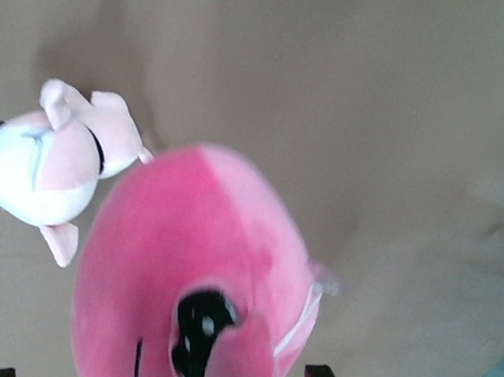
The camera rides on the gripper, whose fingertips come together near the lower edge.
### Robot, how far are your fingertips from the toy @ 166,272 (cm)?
4.9

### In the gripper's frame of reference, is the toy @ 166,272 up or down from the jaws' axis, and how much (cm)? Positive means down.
-2.4

